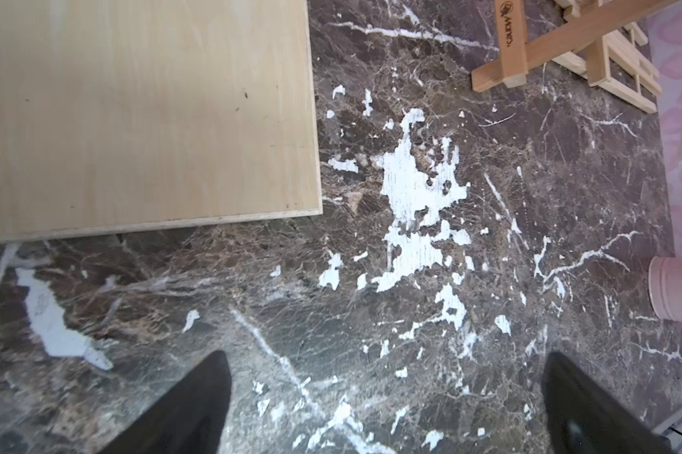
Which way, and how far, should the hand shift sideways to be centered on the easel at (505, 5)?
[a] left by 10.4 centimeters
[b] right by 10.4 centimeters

b

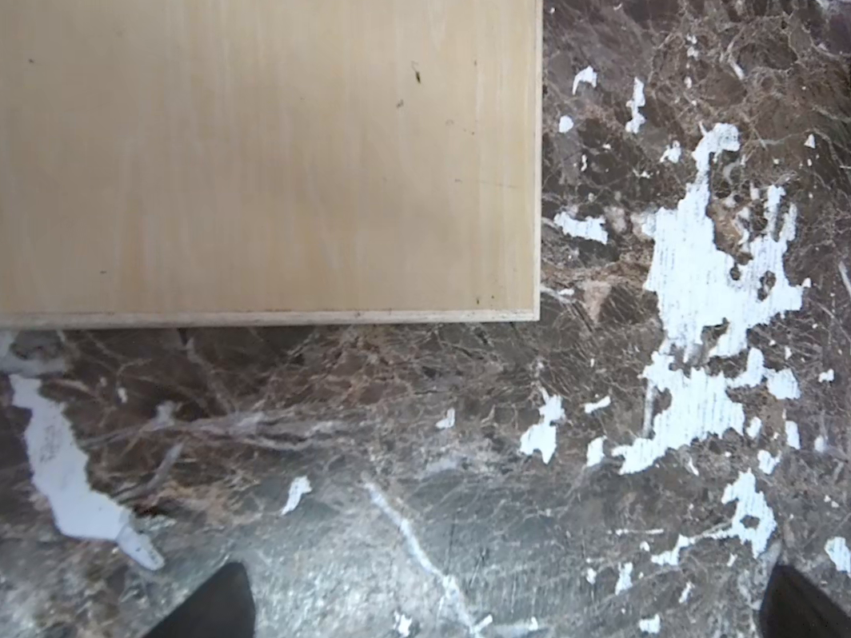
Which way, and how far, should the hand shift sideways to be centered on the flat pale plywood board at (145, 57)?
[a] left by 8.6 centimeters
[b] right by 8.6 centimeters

a

